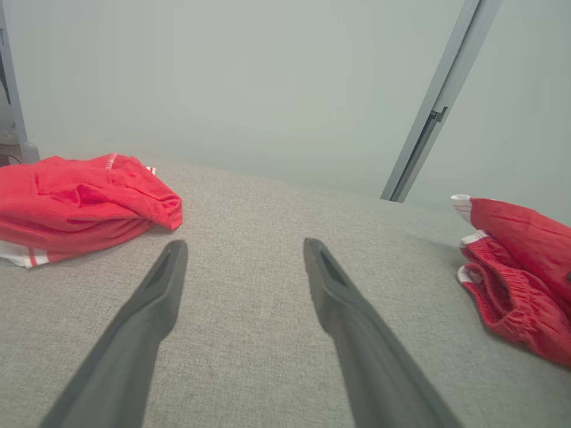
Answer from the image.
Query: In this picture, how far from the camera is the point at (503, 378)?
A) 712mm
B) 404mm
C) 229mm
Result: C
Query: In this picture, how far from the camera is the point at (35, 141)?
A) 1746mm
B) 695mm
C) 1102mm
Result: B
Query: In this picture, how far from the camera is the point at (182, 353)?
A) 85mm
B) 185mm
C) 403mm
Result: B
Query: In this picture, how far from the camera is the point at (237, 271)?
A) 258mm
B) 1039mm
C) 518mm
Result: A
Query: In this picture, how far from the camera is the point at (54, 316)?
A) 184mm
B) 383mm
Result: A
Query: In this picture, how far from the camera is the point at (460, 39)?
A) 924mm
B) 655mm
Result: B
